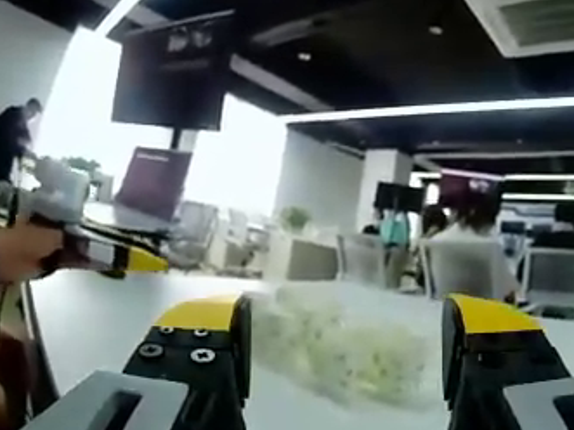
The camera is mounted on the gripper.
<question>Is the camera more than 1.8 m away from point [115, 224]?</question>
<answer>no</answer>
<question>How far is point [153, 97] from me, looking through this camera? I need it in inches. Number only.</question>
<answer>45.8</answer>
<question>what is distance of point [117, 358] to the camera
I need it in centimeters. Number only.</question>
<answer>42.3</answer>
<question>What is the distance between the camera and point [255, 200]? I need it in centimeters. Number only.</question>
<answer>544.4</answer>
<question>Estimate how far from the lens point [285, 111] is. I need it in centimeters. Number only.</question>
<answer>547.4</answer>
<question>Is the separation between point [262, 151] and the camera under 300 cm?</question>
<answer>no</answer>
